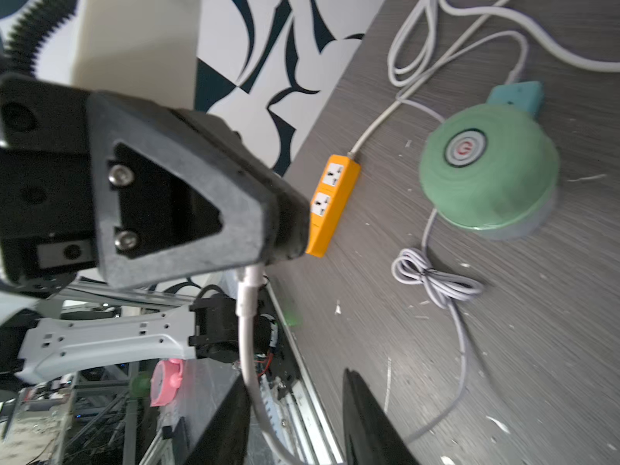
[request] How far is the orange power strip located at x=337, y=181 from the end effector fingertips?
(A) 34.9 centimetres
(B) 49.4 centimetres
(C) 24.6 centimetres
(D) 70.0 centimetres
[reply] (A) 34.9 centimetres
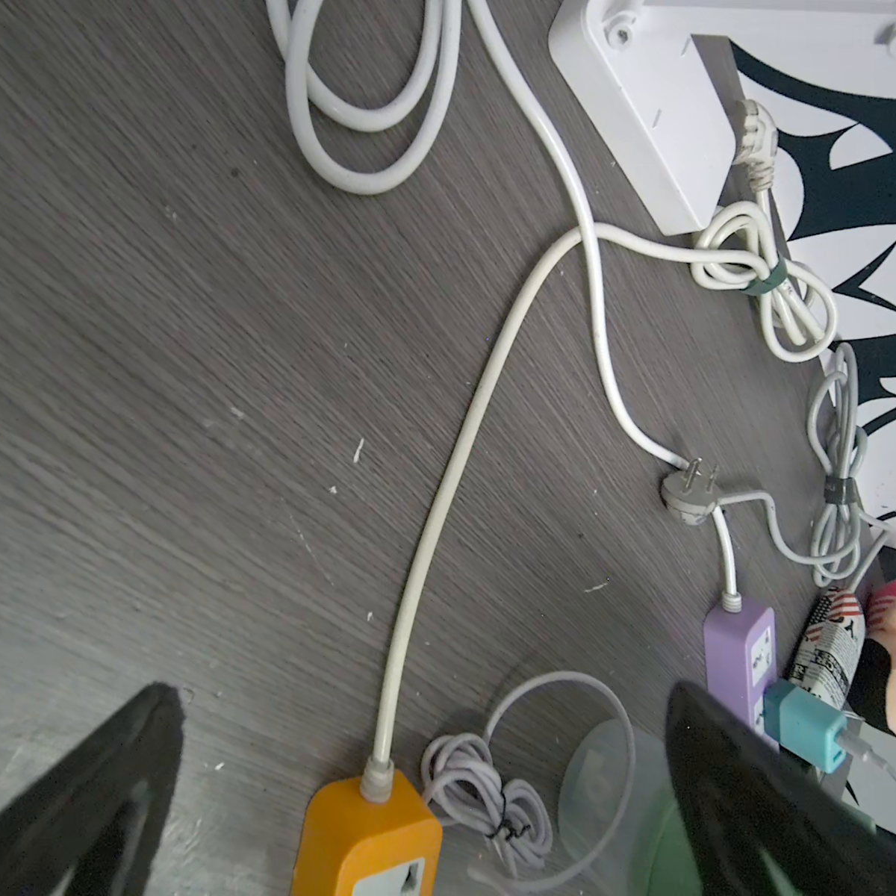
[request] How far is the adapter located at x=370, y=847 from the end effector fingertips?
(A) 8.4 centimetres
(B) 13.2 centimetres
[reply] (B) 13.2 centimetres
